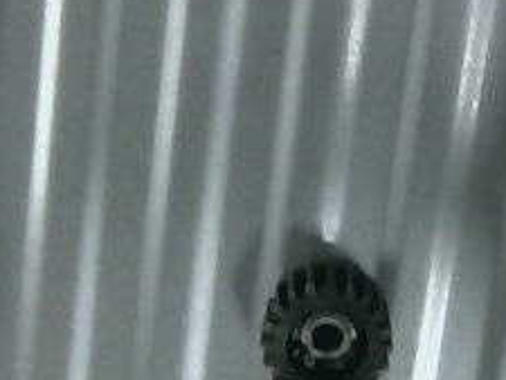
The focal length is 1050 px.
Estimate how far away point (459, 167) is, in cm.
17.6
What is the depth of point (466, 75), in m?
0.17
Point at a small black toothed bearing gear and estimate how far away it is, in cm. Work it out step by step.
Location: (324, 324)
Edges: (261, 332), (390, 332)
Size in the image = 390 − 261 = 129 px
Actual size ≈ 2.1 cm
Distance from the camera = focal length × actual size ÷ size in the image = 1050 × 2.1 ÷ 129 = 17.1 cm
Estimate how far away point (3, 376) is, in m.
0.18
